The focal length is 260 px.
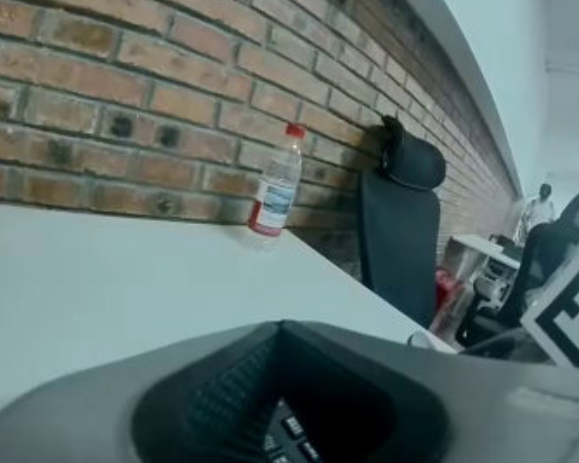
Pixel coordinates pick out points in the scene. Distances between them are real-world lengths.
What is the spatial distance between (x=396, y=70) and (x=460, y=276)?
1.368m

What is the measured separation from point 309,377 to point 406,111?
870 mm

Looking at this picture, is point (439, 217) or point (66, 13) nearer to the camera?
point (66, 13)

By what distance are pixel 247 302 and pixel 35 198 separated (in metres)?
0.355

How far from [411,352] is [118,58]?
456 mm

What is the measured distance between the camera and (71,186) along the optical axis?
1.055 feet

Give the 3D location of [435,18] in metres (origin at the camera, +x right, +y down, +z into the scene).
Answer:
(0.421, -0.573, 0.537)

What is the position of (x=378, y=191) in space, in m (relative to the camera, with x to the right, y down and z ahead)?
(0.201, -0.087, 0.569)

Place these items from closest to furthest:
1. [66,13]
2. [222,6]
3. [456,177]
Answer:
1. [66,13]
2. [222,6]
3. [456,177]

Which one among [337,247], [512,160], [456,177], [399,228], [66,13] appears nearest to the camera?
[66,13]

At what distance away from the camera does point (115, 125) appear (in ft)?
1.070

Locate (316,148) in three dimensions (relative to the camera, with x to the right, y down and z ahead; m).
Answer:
(0.064, -0.193, 0.586)

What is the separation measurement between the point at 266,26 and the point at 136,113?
283 millimetres

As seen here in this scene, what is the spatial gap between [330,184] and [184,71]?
17.21 inches

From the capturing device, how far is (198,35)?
336mm

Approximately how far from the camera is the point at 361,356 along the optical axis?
0.079 metres

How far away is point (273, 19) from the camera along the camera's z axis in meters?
0.393

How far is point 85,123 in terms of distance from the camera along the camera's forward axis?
0.980ft

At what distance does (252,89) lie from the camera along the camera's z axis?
434 mm

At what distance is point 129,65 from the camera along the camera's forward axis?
29.8 cm

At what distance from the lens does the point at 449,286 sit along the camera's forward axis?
1337 millimetres

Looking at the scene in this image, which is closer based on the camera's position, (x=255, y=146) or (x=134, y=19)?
(x=134, y=19)
